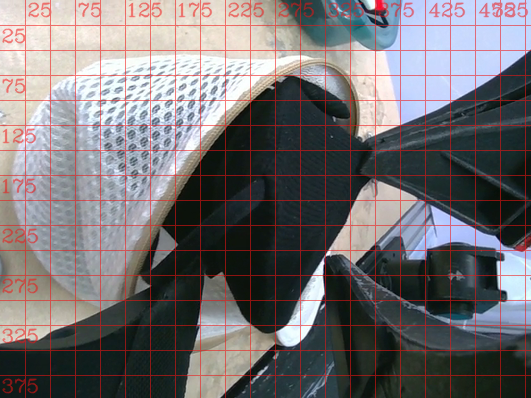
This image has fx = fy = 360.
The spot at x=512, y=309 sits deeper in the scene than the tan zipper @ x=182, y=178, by 27.1 cm.
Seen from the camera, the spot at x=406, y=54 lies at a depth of 66.2 cm.
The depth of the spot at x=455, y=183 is 16.3 cm.
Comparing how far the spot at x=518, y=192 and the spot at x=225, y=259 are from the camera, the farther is the spot at x=518, y=192.
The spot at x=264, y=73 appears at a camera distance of 11.7 cm.
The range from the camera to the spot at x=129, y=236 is 11.0 cm.
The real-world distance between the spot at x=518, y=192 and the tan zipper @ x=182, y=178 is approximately 15.0 cm.
